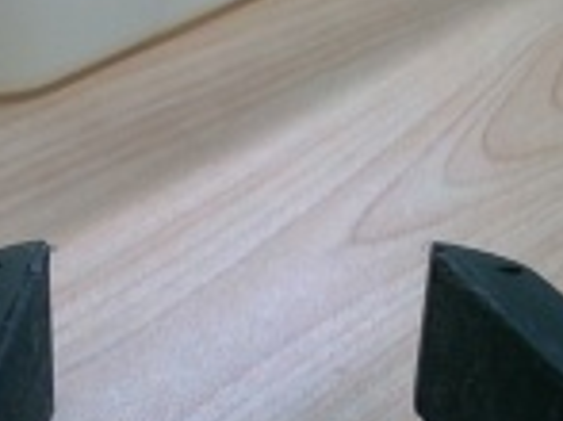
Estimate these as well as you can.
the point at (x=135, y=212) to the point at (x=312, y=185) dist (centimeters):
4.0
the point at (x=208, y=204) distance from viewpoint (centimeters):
17.9
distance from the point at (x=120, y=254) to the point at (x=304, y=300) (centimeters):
3.8
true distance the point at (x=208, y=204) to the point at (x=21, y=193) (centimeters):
4.0
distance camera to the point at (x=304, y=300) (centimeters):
16.5
